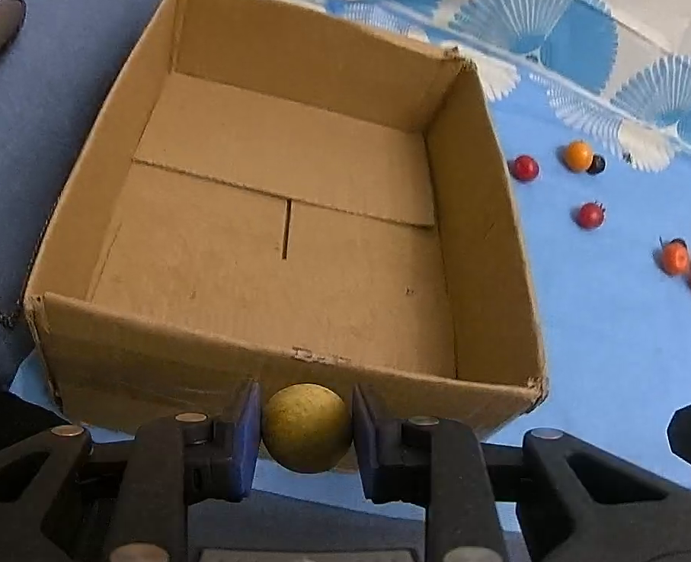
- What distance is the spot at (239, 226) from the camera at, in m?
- Depth: 0.435m.
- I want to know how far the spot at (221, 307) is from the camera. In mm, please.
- The camera is 388mm from the spot at (221, 307).
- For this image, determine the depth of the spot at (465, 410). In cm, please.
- 30.9cm from the camera.
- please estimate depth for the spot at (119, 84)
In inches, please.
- The camera is 13.3in from the spot at (119, 84).
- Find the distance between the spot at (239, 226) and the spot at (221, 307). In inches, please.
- Best guess: 3.0in.
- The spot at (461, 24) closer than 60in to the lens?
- yes
